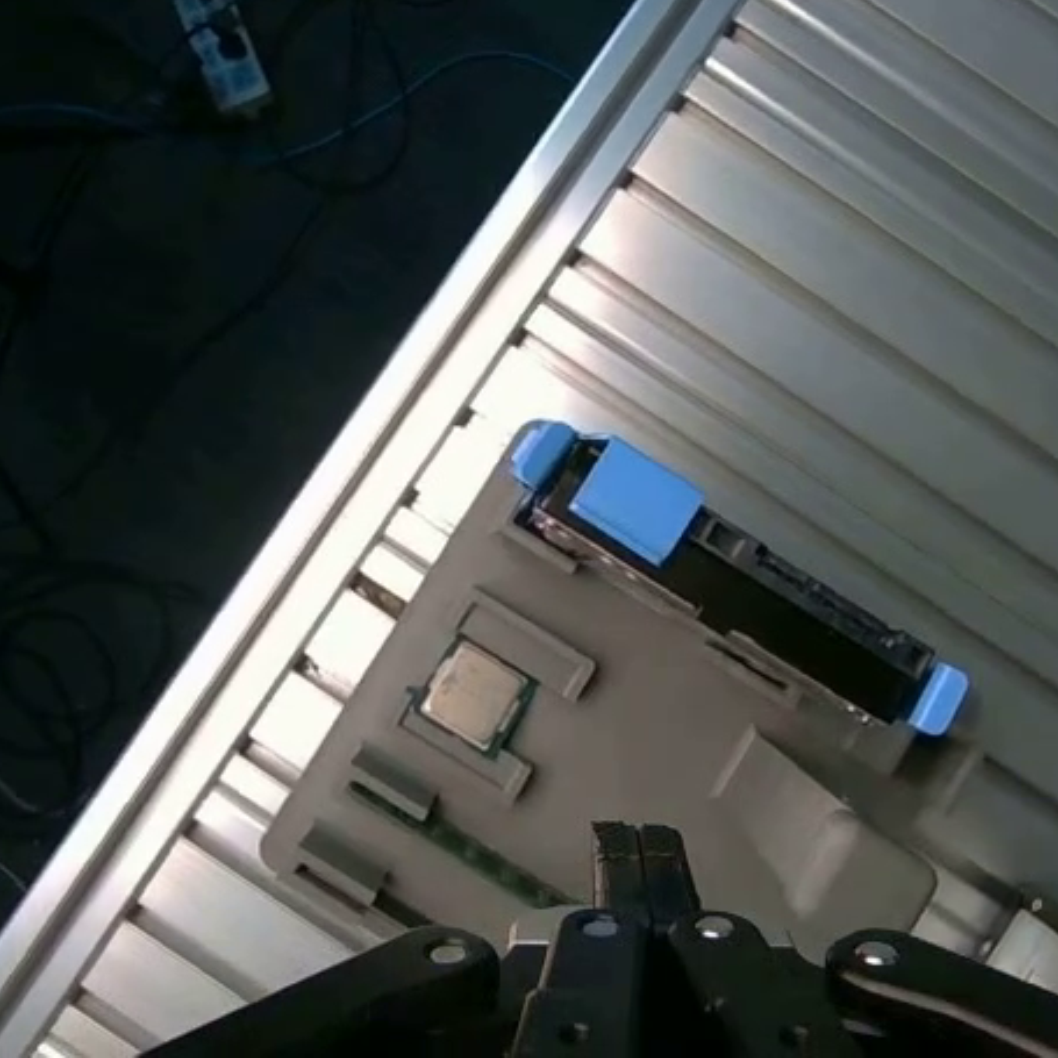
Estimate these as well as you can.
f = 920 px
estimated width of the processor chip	0.036 meters
